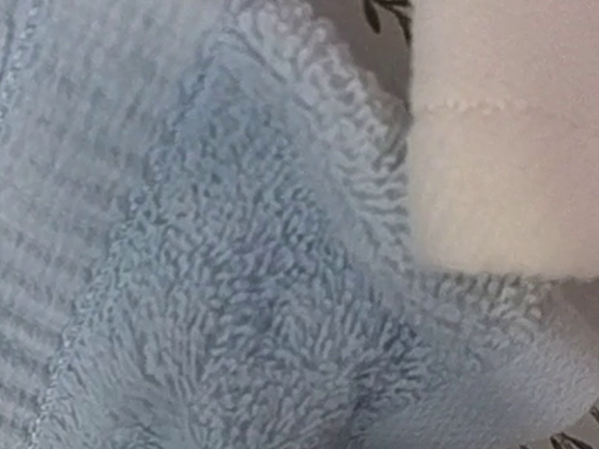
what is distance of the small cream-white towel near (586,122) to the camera 4.6 cm
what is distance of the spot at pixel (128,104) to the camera 6.7 cm
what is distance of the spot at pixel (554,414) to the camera 7.3 cm
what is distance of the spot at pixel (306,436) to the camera 7.3 cm
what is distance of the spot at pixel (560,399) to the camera 7.1 cm
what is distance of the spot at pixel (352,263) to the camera 6.9 cm
